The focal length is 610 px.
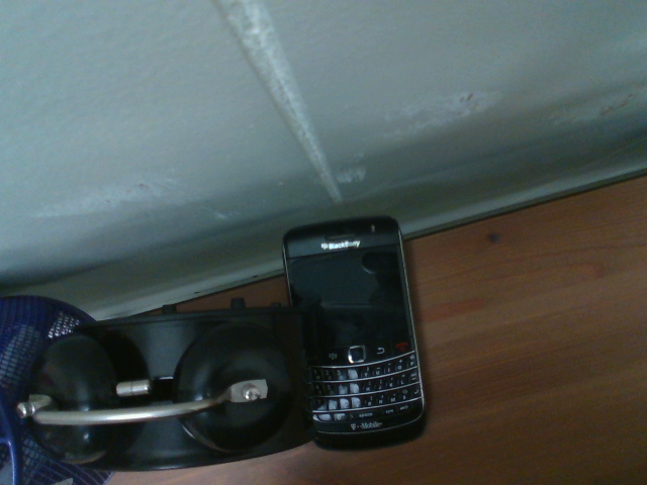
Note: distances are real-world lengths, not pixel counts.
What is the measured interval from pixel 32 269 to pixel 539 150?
9.67 inches

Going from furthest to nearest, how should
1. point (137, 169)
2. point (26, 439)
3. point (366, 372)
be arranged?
point (366, 372) > point (26, 439) > point (137, 169)

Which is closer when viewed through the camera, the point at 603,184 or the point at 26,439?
the point at 26,439

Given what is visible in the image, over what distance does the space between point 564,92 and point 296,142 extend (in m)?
0.098

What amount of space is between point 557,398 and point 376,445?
3.48 inches

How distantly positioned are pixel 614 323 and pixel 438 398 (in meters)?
0.090

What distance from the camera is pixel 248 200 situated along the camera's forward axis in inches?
9.50

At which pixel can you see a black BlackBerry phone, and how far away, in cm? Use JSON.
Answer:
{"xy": [354, 327], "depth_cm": 28.7}

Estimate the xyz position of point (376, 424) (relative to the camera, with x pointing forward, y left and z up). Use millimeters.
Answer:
(286, -24, -88)

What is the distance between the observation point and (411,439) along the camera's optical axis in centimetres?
28.9

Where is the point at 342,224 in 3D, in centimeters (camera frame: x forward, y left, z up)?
(29.1, -0.8, 0.6)

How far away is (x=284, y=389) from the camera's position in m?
0.202

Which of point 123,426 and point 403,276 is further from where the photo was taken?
point 403,276

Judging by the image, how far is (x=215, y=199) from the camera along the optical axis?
224mm

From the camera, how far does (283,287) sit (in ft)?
0.995

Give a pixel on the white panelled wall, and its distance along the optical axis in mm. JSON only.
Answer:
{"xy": [404, 101], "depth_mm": 171}

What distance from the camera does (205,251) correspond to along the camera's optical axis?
339mm

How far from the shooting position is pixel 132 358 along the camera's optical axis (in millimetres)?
212

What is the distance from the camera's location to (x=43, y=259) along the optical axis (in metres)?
0.251

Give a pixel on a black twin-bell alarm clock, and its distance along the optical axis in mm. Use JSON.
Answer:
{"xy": [173, 388], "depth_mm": 195}
